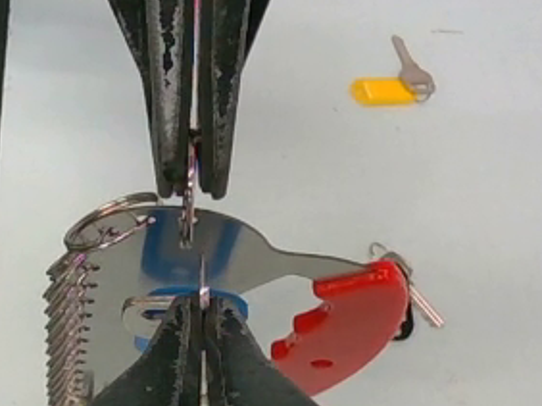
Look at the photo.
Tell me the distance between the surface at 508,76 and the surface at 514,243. approx. 139 mm
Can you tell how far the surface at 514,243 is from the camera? approx. 484 mm
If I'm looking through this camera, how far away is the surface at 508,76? approx. 557 mm
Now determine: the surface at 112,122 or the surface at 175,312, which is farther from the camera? the surface at 112,122
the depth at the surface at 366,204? approx. 473 mm
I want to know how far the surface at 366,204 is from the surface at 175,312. approx. 350 mm
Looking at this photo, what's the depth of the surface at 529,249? approx. 484 mm
